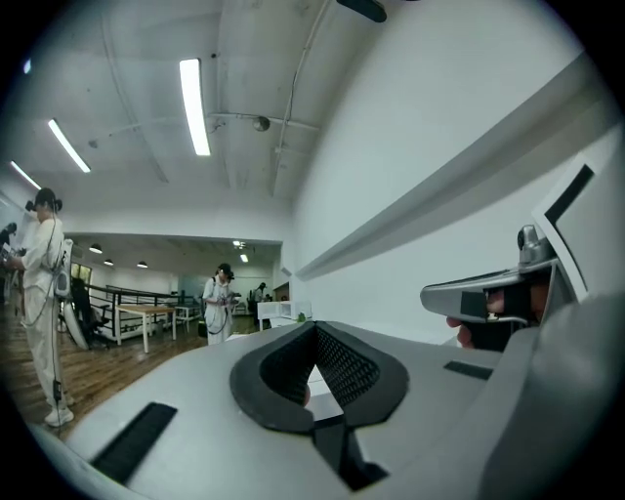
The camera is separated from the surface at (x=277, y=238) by 2705 mm.
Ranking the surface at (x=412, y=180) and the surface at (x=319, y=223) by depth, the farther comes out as the surface at (x=319, y=223).
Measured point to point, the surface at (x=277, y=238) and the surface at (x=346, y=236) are 1926 mm apart.
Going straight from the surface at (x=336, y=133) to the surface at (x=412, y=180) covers 1058 mm.
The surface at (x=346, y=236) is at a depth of 1001 mm.
